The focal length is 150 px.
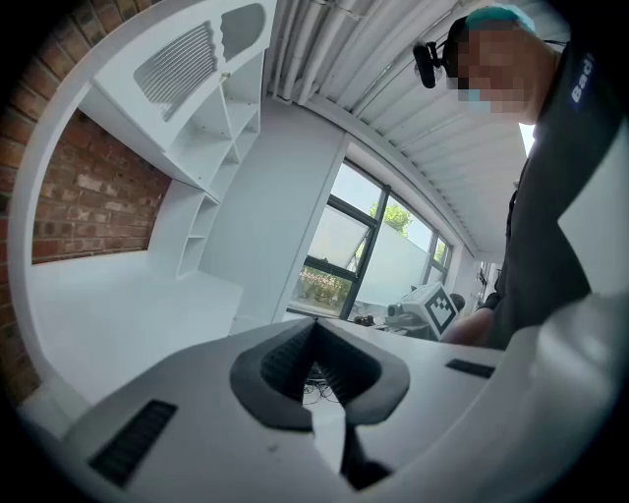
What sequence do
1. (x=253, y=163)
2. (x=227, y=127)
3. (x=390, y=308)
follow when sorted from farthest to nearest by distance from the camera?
1. (x=253, y=163)
2. (x=227, y=127)
3. (x=390, y=308)

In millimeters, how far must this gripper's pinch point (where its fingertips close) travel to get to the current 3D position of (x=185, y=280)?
939

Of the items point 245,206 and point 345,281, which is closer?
point 245,206

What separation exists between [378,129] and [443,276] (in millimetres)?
3624

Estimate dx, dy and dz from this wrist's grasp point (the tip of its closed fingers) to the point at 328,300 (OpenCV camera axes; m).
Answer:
(0.188, 0.710, 1.991)

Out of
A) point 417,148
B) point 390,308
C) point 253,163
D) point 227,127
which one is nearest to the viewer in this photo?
point 390,308

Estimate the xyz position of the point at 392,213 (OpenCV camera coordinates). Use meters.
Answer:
(1.320, -0.592, 2.339)

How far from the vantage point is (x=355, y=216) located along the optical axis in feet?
6.624

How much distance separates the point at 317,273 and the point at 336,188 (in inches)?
47.22

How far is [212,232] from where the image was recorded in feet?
3.902

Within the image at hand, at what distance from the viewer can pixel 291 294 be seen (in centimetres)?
147.2

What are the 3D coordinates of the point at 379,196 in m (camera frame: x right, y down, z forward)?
(1.035, -0.826, 2.207)

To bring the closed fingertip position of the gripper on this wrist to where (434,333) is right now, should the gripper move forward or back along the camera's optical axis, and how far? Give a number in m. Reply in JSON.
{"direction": "forward", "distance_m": 0.041}

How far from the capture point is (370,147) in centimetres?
171.8

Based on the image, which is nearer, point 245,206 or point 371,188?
point 245,206

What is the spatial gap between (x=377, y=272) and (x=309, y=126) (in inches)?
89.93

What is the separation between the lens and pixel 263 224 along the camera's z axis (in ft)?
4.413

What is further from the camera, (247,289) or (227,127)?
(247,289)

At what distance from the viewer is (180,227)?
611 mm

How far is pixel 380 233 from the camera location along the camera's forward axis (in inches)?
89.16

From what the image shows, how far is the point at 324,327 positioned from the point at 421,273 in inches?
137.93

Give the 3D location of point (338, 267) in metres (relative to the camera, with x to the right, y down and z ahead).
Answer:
(0.329, 0.278, 2.078)

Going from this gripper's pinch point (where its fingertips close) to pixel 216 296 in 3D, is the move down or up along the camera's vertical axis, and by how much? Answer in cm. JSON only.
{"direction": "down", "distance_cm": 21.7}

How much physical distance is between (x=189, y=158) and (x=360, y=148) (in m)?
1.880

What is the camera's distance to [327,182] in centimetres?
153.8

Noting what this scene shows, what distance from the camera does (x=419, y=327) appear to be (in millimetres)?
162

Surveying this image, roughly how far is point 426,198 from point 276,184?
2.488 m
